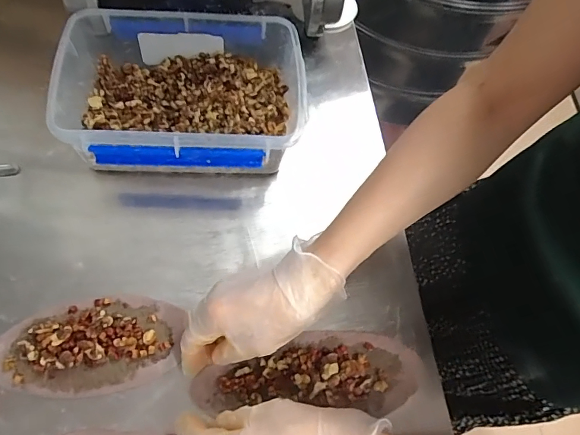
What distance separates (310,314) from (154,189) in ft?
0.878

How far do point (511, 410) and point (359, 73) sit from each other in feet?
1.849

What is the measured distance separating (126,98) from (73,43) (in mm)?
75

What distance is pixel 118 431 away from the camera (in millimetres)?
353

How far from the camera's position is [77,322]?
1.235 feet

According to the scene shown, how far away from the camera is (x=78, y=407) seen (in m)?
0.355

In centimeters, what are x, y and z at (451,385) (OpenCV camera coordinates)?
(28.7, 30.1, 75.3)

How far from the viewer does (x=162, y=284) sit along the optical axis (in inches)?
16.18

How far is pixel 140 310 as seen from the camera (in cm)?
39.4

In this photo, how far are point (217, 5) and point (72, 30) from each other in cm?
22.0

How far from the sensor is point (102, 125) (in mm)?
437

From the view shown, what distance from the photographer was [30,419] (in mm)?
345

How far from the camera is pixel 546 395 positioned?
1.962ft

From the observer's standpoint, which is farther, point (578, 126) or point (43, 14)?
point (43, 14)

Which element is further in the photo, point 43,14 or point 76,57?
point 43,14

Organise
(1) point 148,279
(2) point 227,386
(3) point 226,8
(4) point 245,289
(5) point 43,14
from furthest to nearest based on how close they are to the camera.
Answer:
(5) point 43,14 > (3) point 226,8 > (1) point 148,279 > (2) point 227,386 > (4) point 245,289

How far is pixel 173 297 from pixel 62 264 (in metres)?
0.122

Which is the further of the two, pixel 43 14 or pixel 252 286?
pixel 43 14

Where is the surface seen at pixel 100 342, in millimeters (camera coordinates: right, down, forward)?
(-177, 116, 366)

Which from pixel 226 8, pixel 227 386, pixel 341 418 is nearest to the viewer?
pixel 341 418

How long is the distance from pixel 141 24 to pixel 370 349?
430 mm

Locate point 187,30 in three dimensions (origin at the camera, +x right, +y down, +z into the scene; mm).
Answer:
(-119, -215, 468)

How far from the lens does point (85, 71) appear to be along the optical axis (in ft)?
1.529
